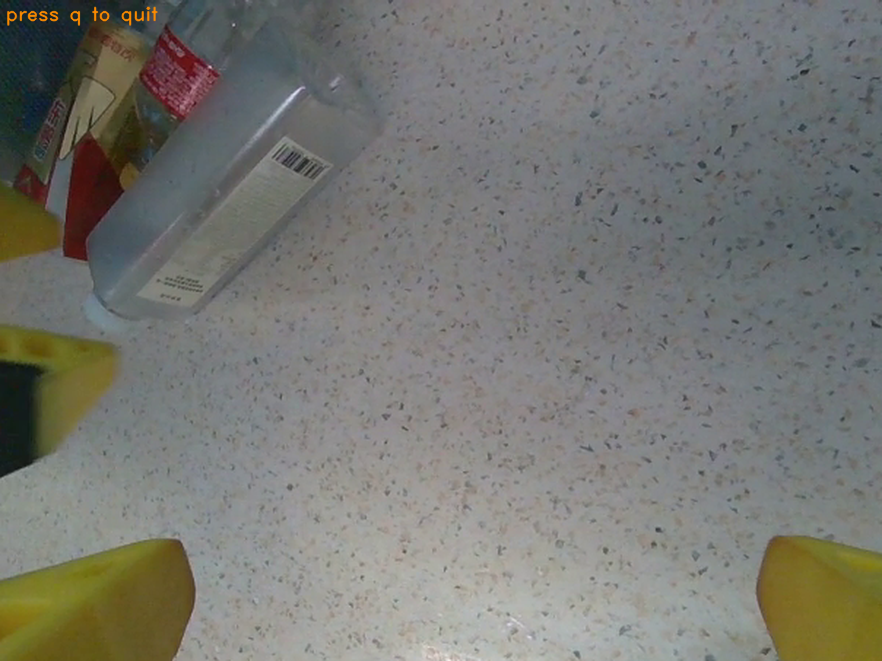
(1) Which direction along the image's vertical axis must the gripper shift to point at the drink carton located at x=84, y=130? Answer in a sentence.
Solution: For pointing at the drink carton located at x=84, y=130, the required shift in the wrist image is up.
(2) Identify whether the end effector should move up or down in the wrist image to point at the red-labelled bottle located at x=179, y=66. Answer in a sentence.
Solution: To aim directly at the red-labelled bottle located at x=179, y=66, the end effector must shift, in its own camera frame, up.
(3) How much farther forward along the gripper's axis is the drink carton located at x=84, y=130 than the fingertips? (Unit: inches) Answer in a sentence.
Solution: The gripper's remaining advance to be level with the drink carton located at x=84, y=130 is 11.2 inches.
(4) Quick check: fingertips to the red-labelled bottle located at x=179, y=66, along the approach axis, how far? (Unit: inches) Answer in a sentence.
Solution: Projected onto the approach axis, the distance from the fingertips to the red-labelled bottle located at x=179, y=66 comes to 10.1 inches.
